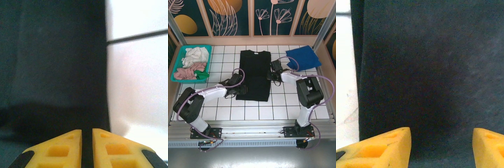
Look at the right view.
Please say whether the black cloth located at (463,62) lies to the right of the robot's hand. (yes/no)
Yes.
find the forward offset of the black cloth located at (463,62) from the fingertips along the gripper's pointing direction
4.9 centimetres.
